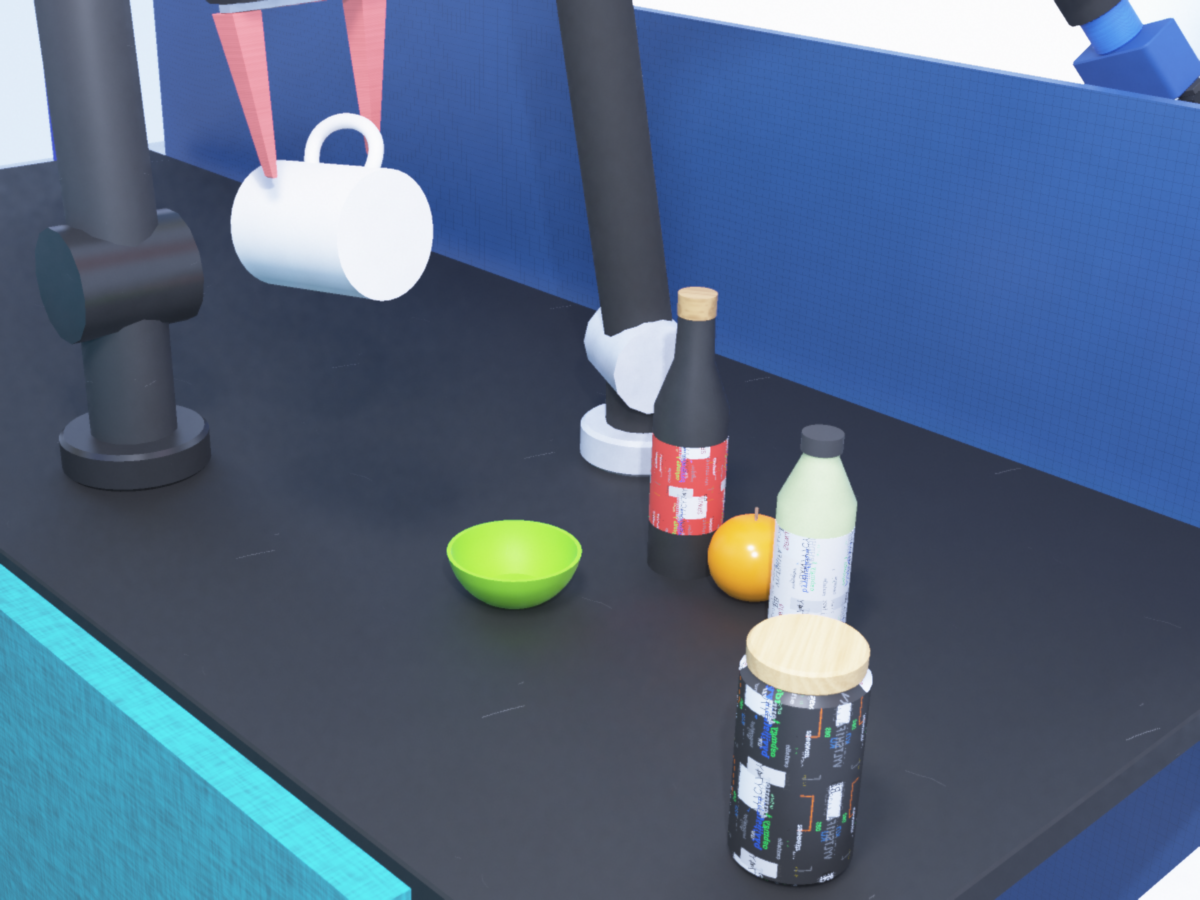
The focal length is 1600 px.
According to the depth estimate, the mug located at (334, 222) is 1.04m from the camera.
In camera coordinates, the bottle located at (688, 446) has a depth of 1.24m.
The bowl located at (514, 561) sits 1.28m from the camera.
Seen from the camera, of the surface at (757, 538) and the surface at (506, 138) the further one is the surface at (506, 138).
